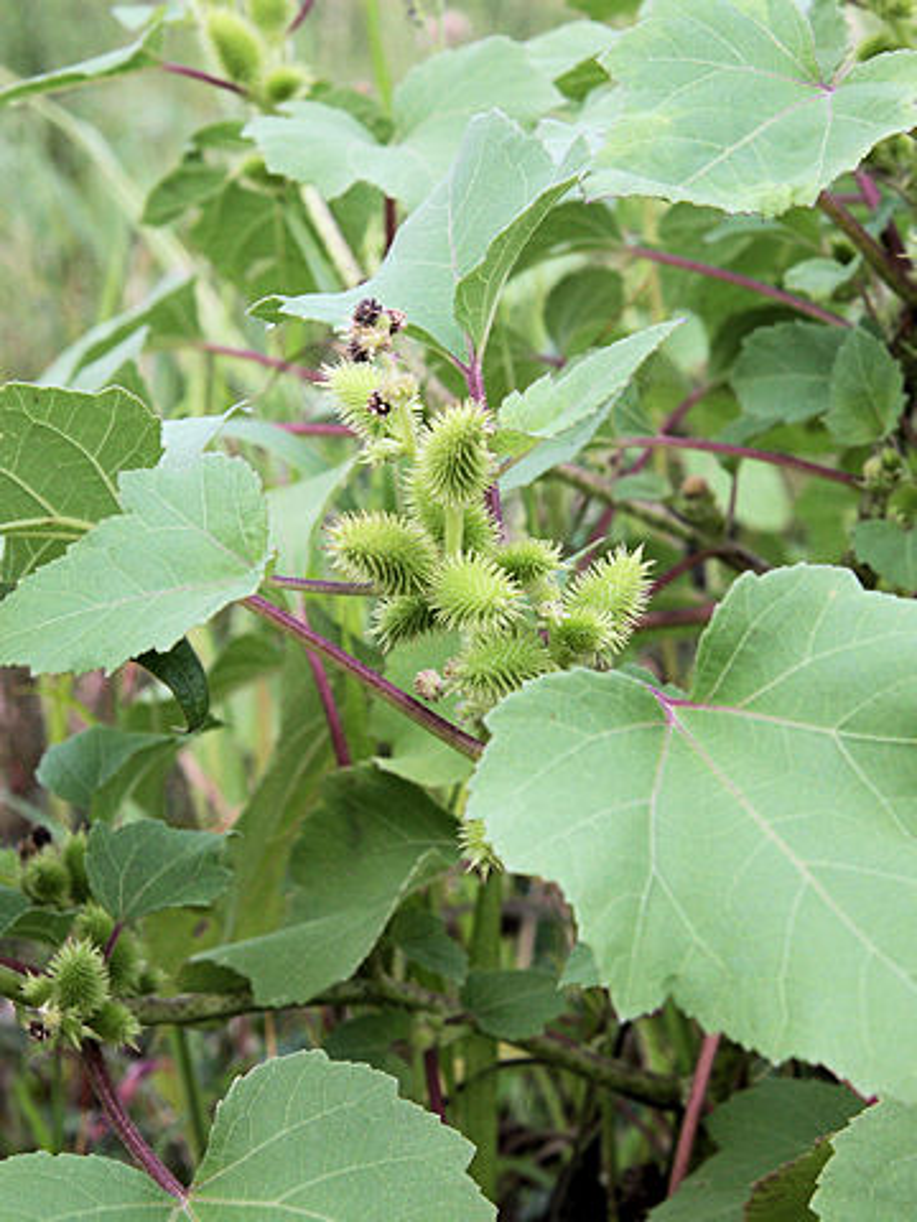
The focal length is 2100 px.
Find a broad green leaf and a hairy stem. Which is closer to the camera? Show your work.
Broad green leaf: pixel (457, 240), depth ≈ 40.1 cm
Hairy stem: pixel (426, 1004), depth ≈ 46.9 cm
Compare the depths: 40.1 < 46.9
Closer to the camera: broad green leaf
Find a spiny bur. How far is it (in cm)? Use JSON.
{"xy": [383, 551], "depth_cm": 36.8}
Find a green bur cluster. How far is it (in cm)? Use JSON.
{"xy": [464, 540], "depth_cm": 37.4}
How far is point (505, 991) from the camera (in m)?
0.471
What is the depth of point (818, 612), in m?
0.359
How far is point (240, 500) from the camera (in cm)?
37.1
